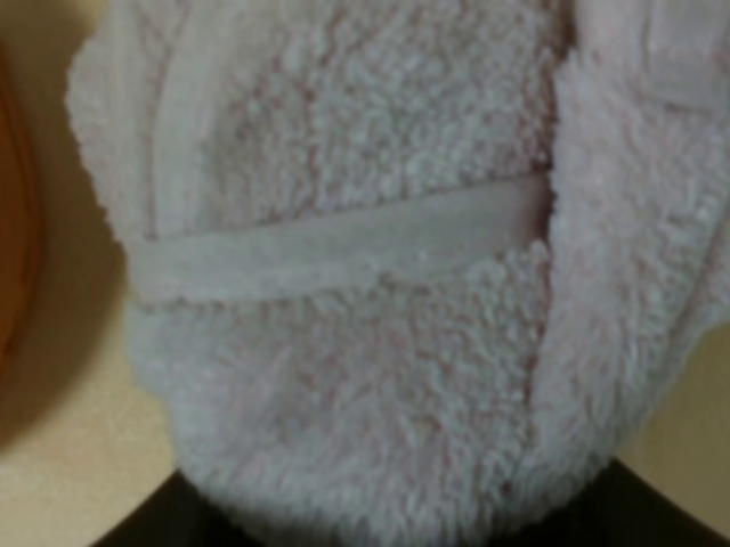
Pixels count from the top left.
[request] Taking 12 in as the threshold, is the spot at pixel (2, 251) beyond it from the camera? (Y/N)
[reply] N
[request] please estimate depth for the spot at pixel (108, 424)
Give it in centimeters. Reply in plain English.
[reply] The spot at pixel (108, 424) has a depth from the camera of 17.6 cm.
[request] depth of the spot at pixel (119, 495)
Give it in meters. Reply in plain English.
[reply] Seen from the camera, the spot at pixel (119, 495) lies at a depth of 0.180 m.
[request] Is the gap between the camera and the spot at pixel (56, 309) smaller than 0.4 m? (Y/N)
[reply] Y
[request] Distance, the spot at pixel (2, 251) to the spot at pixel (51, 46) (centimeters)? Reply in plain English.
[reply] As the crow flies, the spot at pixel (2, 251) to the spot at pixel (51, 46) is 4.8 cm.
